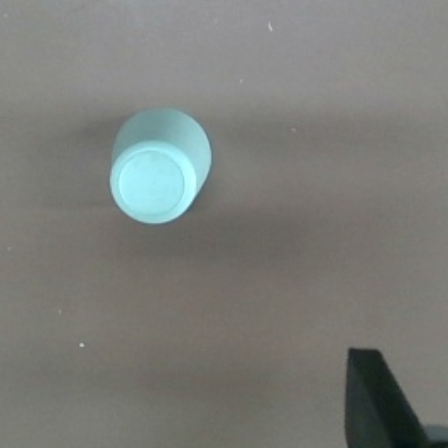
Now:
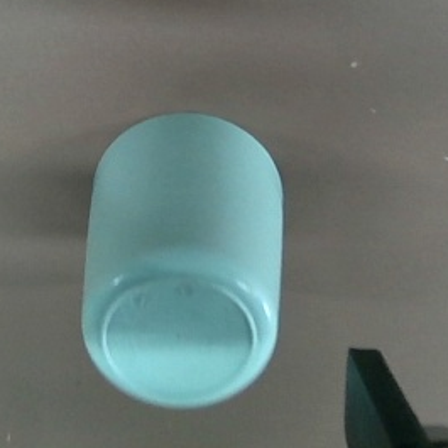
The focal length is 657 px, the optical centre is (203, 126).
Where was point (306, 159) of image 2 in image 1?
[222, 130]
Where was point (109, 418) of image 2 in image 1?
[120, 294]
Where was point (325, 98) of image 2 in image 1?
[228, 97]
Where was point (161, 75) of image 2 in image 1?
[148, 87]
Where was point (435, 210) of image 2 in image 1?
[290, 157]
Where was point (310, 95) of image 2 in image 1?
[221, 96]
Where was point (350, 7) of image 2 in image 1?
[236, 52]
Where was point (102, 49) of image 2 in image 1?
[120, 75]
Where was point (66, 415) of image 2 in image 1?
[96, 292]
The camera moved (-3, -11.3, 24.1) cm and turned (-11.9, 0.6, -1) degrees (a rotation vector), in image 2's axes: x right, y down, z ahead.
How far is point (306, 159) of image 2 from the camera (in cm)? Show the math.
In image 1: (222, 130)
Lens distortion: small
Corrected for the turn = (222, 130) rotated by (11.9, -0.6, 1) degrees = (217, -8)
Disparity in y = -8 - 159 = -167 px
Pixels from centre = -8 - 126 = -134 px
Depth = (focal length * move down - pixels from centre * move ahead) / disparity = (657 * (-11.3) - (-134) * 24.1) / (-167) = (-7424.1 - (-3229.4)) / (-167) = -4194.7 / (-167) = 25.1 cm
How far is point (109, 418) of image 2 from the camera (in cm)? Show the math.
In image 1: (120, 294)
Lens distortion: small
Corrected for the turn = (120, 294) rotated by (11.9, -0.6, 1) degrees = (114, 153)
Disparity in y = 153 - 418 = -265 px
Pixels from centre = 153 - 126 = 27 px
Depth = (focal length * move down - pixels from centre * move ahead) / disparity = (657 * (-11.3) - 27 * 24.1) / (-265) = (-7424.1 - 650.7) / (-265) = -8074.8 / (-265) = 30.5 cm
